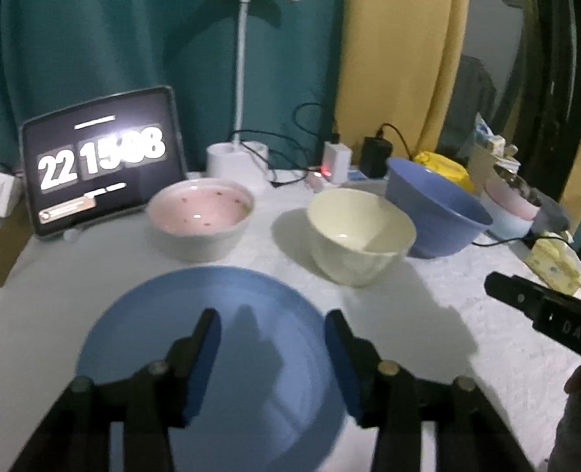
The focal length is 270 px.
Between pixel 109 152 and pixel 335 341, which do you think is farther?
pixel 109 152

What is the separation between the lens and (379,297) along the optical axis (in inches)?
10.80

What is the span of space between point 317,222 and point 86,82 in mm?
408

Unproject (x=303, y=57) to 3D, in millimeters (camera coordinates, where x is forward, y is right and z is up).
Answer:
(377, 26, 293)

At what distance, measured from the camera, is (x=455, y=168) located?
45.6cm

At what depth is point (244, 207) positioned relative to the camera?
314 mm

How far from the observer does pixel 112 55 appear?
10.92 inches

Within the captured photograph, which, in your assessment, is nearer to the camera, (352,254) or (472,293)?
(352,254)

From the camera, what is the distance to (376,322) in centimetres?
24.9

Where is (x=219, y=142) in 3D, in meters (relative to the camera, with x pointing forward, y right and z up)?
(0.419, -0.114, 0.155)

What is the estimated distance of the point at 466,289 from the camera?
291 millimetres

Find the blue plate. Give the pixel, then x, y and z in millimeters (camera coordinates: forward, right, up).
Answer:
(242, 391), at (176, -34, -115)

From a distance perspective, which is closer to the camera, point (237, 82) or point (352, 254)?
point (352, 254)

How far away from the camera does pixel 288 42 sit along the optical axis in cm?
34.7

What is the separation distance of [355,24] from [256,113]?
22.3 cm

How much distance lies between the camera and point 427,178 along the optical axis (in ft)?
1.217

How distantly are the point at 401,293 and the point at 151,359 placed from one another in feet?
0.847

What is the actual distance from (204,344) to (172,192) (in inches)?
10.34
